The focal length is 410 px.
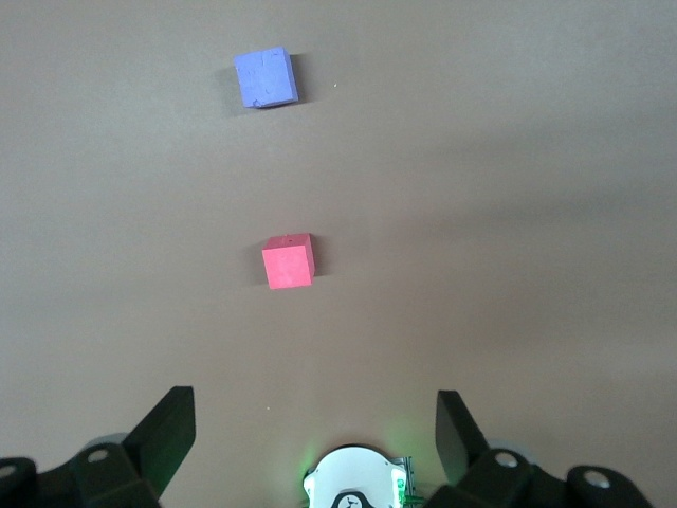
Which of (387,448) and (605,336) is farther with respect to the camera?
(387,448)

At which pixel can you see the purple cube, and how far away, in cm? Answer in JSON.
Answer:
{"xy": [264, 76], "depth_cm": 48.8}

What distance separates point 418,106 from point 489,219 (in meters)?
0.191

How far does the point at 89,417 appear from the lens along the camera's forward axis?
0.726 m

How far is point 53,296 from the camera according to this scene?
2.133 feet

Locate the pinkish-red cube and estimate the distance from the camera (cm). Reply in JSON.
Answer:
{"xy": [288, 262], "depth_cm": 56.3}

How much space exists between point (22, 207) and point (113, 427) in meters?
0.405

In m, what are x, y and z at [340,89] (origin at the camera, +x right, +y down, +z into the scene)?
(-0.002, -0.225, 0.544)

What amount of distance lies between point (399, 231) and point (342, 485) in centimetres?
43.3

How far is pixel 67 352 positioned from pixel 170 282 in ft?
0.768

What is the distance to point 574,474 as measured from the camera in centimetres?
9.9

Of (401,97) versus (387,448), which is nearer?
(401,97)

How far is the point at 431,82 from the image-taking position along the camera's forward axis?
0.538 m

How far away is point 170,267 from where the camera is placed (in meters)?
0.631

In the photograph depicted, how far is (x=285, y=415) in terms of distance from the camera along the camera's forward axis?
2.350 ft

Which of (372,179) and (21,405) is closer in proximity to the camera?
(372,179)

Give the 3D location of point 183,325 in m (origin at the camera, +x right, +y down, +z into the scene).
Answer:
(-0.257, 0.108, 0.663)

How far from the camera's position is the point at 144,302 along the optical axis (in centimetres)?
65.0

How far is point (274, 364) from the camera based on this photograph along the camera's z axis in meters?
0.684
